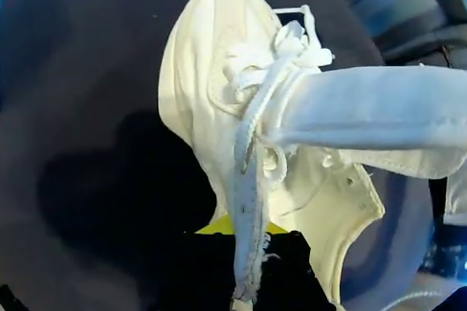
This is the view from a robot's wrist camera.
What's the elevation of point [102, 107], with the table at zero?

0mm.

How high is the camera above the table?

206mm.

